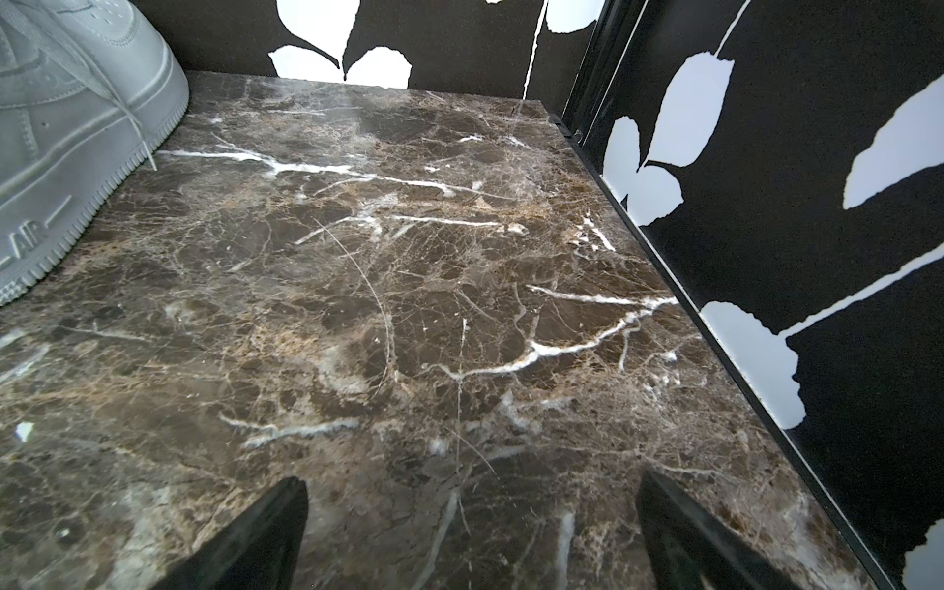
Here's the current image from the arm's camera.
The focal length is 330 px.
1. Is 67 centimeters more than the distance from the fingertips to the shoe?
A. No B. Yes
B
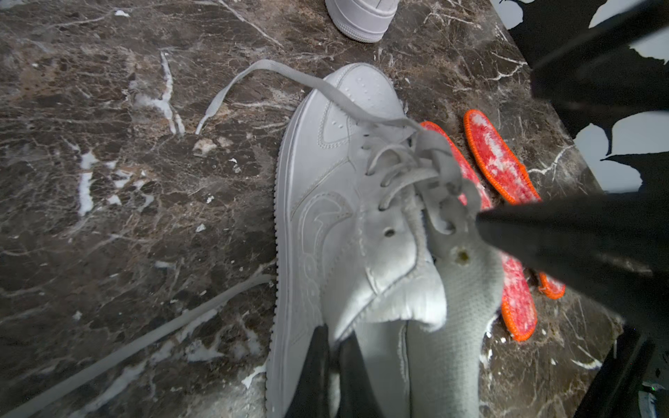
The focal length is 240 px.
2. Is 40 centimeters more than the distance from the fingertips to the shoe at (361, 18)?
A. Yes B. No
A
